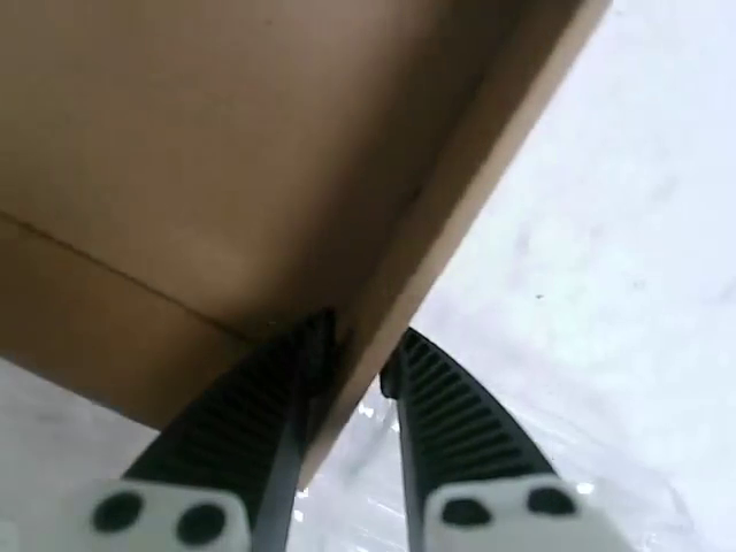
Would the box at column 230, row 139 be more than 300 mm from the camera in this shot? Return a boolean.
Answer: False
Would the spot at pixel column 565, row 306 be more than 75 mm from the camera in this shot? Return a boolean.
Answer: True
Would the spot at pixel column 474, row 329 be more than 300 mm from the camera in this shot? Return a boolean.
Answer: False
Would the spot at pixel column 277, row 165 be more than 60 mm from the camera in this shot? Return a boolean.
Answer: True
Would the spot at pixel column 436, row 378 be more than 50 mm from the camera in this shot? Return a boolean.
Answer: True
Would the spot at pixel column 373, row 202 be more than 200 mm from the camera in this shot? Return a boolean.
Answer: False
